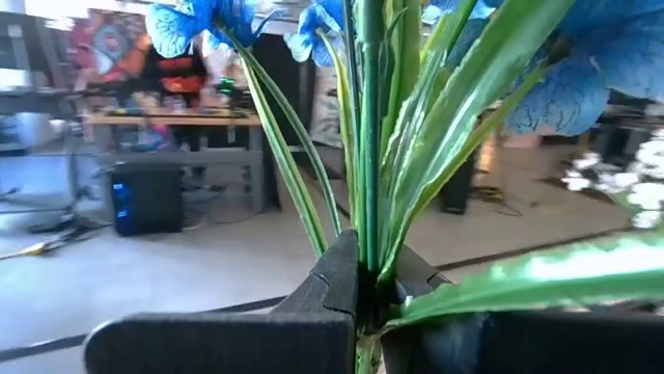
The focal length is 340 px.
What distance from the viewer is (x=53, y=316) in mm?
1741

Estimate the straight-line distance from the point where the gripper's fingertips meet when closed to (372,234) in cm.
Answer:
1.1

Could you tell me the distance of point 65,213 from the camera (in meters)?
2.646

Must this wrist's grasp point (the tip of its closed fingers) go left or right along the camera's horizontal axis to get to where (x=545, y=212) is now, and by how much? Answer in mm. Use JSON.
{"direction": "right", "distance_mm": 2305}

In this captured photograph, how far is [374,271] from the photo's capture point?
0.087 metres

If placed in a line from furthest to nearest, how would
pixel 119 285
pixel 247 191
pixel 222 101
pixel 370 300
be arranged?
pixel 247 191 → pixel 222 101 → pixel 119 285 → pixel 370 300

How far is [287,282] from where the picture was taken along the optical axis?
2160mm

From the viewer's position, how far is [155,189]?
253.7 centimetres

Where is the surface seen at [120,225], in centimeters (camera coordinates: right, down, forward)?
(-163.1, 27.5, 254.7)

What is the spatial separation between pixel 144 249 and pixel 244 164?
41.53 inches

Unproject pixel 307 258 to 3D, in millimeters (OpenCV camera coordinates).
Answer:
(-196, 498, 2460)

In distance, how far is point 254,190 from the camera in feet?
10.258

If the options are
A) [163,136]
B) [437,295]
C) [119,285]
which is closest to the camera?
[437,295]

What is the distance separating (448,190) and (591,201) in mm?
2001

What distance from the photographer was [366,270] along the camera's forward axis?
0.091m

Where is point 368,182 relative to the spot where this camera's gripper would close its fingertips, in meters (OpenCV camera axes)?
(0.000, -0.021, -0.008)

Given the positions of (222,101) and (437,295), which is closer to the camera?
(437,295)

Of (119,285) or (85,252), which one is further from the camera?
(85,252)

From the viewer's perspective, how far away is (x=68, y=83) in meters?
2.472

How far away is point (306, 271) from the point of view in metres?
2.292

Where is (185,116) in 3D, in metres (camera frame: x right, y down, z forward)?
(-1.146, -0.560, 2.571)

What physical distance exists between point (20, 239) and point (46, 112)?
0.932 m

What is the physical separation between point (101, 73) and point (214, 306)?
2.033 metres

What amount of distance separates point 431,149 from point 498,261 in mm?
2927

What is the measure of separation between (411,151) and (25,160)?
4097 mm

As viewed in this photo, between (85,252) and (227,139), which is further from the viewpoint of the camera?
(227,139)

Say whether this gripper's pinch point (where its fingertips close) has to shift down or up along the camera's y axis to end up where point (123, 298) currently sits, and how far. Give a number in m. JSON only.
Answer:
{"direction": "down", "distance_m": 0.603}
